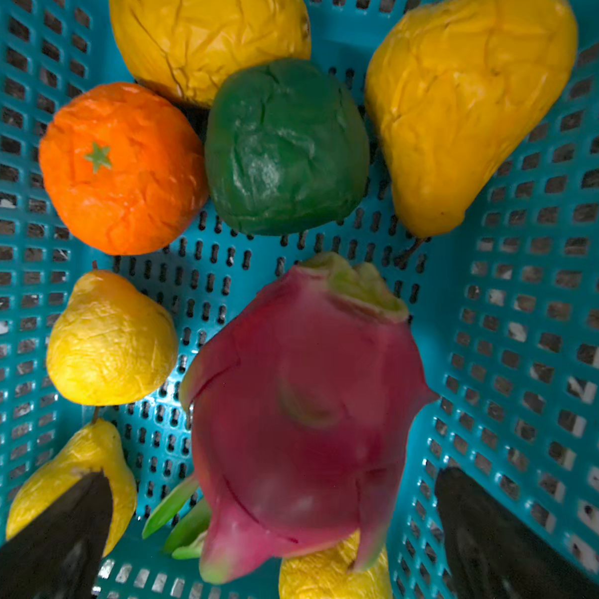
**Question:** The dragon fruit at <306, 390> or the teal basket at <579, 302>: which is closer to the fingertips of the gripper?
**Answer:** The dragon fruit.

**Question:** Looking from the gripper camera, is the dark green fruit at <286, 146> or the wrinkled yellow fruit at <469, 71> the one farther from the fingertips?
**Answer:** The wrinkled yellow fruit.

